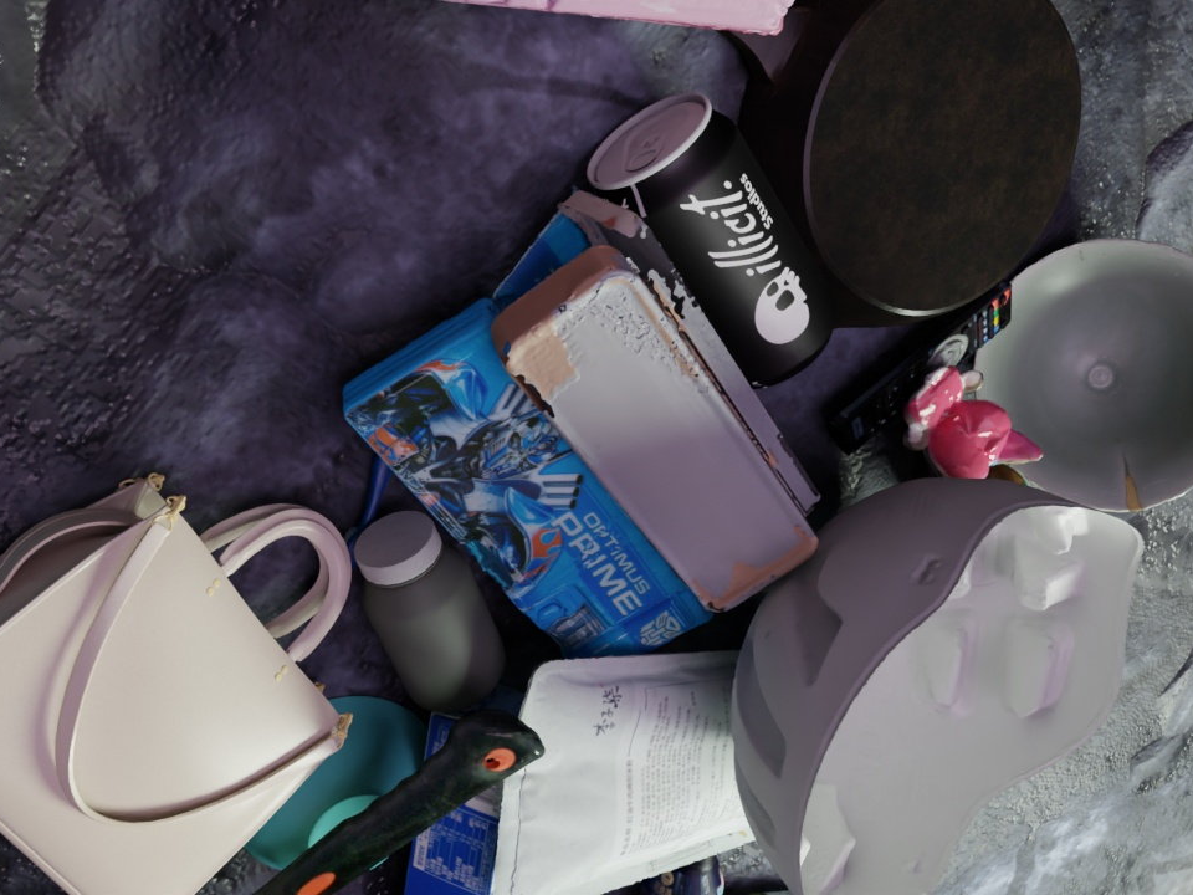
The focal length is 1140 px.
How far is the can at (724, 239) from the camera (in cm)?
59.8
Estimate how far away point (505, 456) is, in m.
0.586
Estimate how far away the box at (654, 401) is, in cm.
57.7
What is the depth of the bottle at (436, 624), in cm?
61.0
